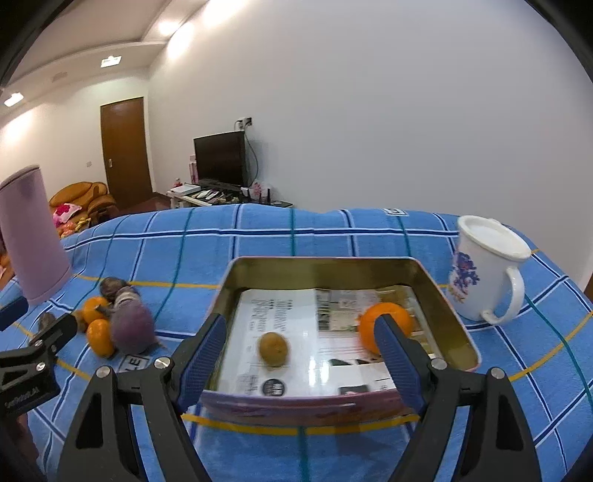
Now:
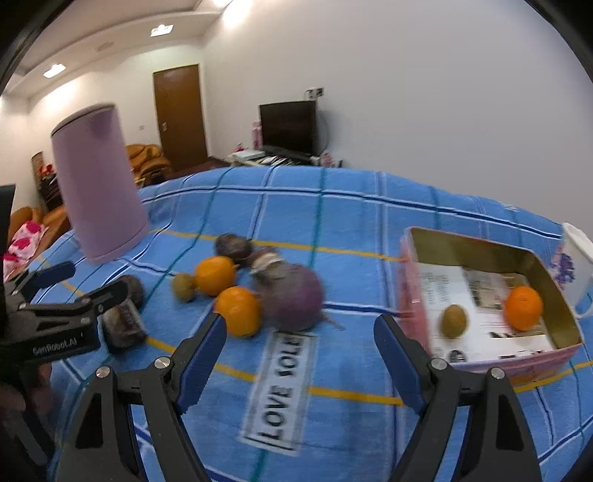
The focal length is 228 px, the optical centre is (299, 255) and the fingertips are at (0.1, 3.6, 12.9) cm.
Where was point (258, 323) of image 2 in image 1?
[112, 347]
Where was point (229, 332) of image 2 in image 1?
[96, 354]
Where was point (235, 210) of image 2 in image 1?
[124, 255]
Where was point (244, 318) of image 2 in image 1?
[101, 343]
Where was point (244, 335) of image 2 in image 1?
[104, 356]
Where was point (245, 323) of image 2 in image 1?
[101, 346]
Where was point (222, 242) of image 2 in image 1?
[105, 284]
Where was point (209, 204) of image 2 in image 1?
[108, 251]
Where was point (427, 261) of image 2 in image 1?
[272, 287]
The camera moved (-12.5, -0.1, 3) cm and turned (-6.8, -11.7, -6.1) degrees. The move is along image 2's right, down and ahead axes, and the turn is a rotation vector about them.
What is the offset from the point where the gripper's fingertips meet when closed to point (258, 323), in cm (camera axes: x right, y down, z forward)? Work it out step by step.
In image 1: (112, 347)
Lens distortion: too large to triangulate
Estimated depth ~ 16.6 cm
Right of the camera ~ -3.1 cm
Down from the camera ~ 5.1 cm
Offset = (right, down, depth) - fingertips = (-3.1, 5.1, 16.6) - (0.1, 3.6, 12.9) = (-3.2, 1.5, 3.7) cm
Between the fingers? no
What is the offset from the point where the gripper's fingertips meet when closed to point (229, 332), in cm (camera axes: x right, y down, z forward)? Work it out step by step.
In image 1: (96, 354)
Lens distortion: too large to triangulate
Estimated depth ~ 16.3 cm
Right of the camera ~ -5.4 cm
Down from the camera ~ 5.9 cm
Offset = (right, down, depth) - fingertips = (-5.4, 5.9, 16.3) - (0.1, 3.6, 12.9) = (-5.5, 2.3, 3.4) cm
Between the fingers? no
